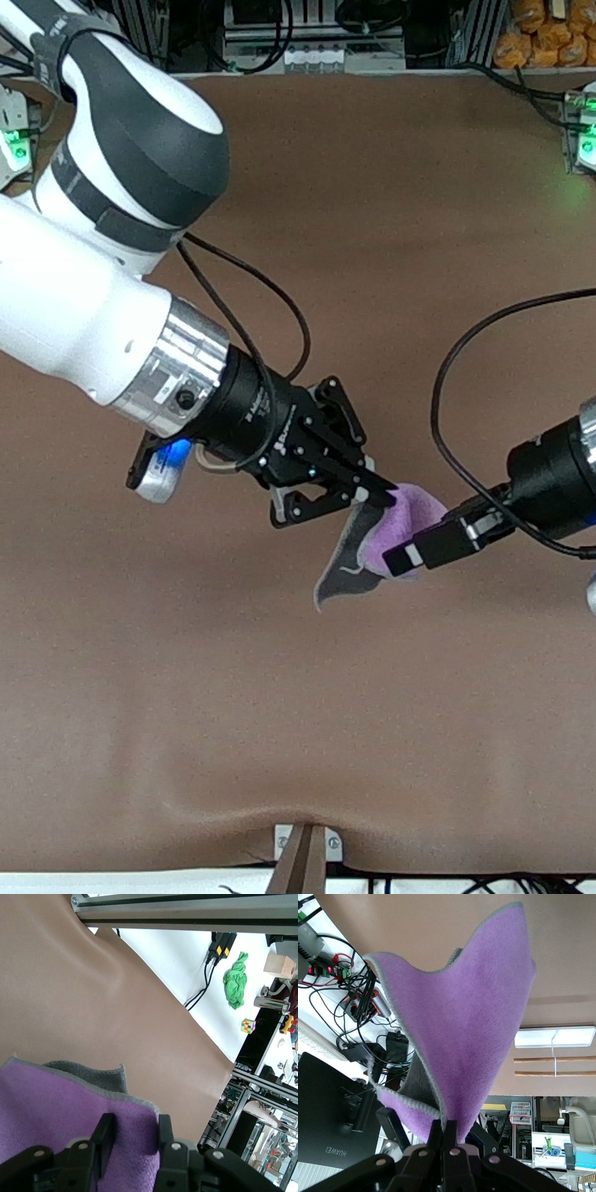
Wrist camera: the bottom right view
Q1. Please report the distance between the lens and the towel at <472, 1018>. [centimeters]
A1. Maybe 17.8 centimeters.

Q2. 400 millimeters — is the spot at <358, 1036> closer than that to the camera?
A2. No

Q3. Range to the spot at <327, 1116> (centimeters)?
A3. It's 80.0 centimeters away.

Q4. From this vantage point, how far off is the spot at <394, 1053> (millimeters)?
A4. Somewhere near 896 millimeters.

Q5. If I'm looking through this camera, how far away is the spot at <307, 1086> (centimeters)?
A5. 75.0 centimeters from the camera.

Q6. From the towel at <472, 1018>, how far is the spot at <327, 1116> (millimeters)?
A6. roughly 787 millimeters

